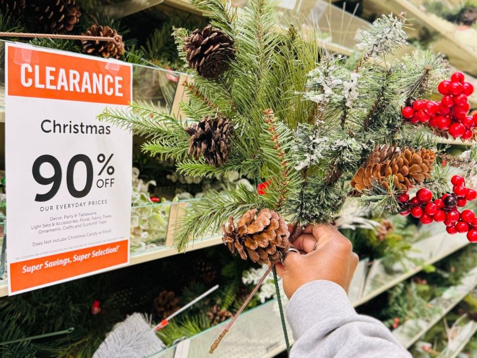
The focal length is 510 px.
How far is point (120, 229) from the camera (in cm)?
78.8
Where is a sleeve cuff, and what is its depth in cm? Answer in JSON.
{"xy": [317, 305], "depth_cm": 56.5}
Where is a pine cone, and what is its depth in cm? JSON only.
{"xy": [395, 168], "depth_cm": 54.4}
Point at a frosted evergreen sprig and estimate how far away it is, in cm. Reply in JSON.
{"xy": [382, 36], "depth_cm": 54.8}
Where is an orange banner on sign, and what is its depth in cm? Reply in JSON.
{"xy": [67, 77], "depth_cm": 69.0}
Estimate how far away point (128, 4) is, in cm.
88.5
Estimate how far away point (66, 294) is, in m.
0.957
